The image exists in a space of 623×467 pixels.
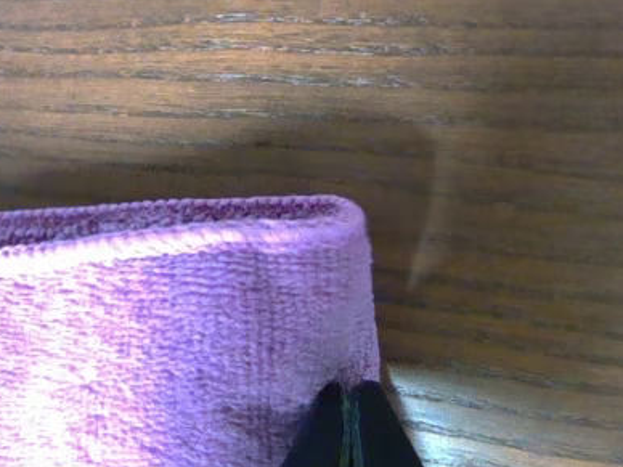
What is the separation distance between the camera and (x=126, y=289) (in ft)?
0.36

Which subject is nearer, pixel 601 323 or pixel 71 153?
pixel 601 323

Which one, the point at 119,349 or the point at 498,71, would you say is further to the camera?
the point at 119,349

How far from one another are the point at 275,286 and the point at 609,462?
0.07m

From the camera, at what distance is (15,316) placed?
0.12 m

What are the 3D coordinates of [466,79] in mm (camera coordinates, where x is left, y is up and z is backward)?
(-29, 29, -94)

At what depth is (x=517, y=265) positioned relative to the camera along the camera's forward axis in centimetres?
9.6

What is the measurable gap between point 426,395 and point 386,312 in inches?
0.75

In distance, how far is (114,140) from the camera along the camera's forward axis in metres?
0.12

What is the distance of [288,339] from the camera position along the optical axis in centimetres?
10.3

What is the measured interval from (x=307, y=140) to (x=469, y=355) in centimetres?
5.4

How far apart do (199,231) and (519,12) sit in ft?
0.23

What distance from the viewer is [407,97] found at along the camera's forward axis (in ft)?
0.32

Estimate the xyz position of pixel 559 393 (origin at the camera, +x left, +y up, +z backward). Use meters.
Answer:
(-0.048, -0.031, -0.097)

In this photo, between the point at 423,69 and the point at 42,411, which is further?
the point at 42,411

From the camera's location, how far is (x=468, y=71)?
94 millimetres

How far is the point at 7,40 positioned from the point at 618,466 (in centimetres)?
15.7

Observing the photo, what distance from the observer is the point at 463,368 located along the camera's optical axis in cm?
10.2

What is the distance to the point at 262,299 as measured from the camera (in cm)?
10.2

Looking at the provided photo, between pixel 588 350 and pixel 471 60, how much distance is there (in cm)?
5.9

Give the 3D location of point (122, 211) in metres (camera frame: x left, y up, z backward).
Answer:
(0.039, 0.005, -0.112)
